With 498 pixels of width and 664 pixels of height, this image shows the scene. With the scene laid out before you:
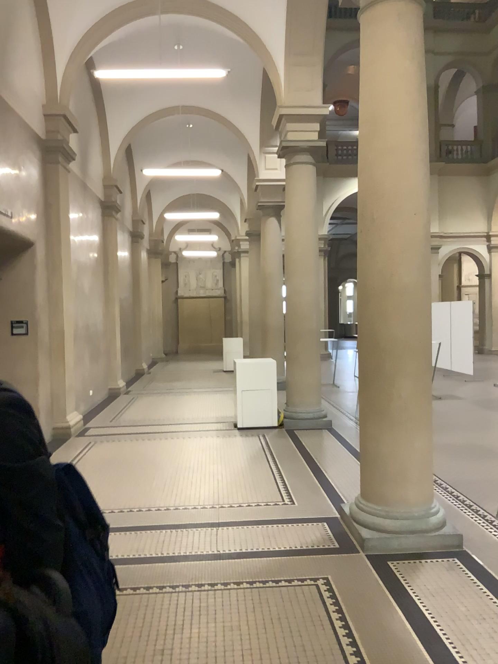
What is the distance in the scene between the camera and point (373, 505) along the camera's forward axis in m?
4.09

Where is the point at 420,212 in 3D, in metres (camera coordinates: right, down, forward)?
(1.24, -0.81, 4.01)

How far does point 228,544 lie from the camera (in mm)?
3996

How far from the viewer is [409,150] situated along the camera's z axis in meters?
4.00

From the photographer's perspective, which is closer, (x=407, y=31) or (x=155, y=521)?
(x=407, y=31)

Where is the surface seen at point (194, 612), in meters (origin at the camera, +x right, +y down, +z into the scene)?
(-0.30, 1.61, 3.12)

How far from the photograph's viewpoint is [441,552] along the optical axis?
3797 millimetres

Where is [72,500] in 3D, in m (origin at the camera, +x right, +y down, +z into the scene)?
(-0.42, 0.42, 1.33)

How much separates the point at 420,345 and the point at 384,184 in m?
1.19

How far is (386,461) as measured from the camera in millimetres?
4066

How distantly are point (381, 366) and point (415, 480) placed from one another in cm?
87

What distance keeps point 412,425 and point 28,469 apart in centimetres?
331

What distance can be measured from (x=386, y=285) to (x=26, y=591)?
11.5 ft

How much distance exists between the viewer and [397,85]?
156 inches

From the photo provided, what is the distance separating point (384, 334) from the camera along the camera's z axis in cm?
405

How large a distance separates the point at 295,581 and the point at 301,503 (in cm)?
134

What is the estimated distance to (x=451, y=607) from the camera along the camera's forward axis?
3127 mm

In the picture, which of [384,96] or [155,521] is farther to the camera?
[155,521]

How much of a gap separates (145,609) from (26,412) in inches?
91.3

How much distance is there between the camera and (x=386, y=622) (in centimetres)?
297
